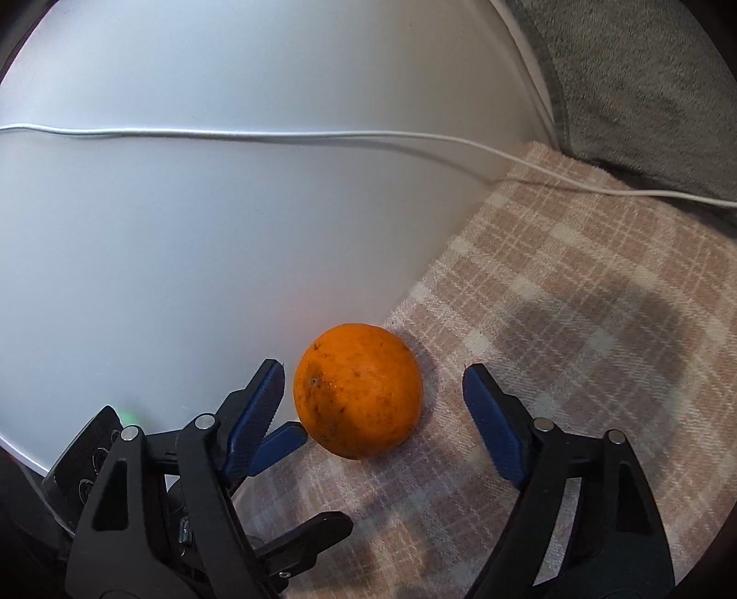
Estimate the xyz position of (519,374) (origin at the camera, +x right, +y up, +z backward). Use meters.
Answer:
(0.065, -0.036, -0.107)

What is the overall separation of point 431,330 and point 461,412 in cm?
4.9

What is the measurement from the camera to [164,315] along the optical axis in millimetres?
122

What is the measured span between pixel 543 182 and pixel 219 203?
172 millimetres

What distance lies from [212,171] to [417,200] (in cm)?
10.4

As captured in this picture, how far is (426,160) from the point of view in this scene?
13.6 centimetres

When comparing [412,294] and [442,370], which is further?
[412,294]

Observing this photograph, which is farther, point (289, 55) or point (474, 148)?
point (474, 148)

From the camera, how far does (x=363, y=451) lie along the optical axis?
0.348ft

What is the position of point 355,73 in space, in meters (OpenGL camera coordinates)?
(-0.007, 0.098, -0.101)

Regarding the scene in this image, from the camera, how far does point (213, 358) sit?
14.6cm

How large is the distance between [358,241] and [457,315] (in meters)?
0.065

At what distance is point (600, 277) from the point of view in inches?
3.76

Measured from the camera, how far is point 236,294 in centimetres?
13.5

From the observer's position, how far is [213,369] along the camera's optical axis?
149 mm

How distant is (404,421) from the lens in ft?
0.342

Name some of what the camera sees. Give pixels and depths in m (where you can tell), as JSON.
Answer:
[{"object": "white cable", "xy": [322, 134]}, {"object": "orange", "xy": [359, 391], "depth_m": 0.105}]
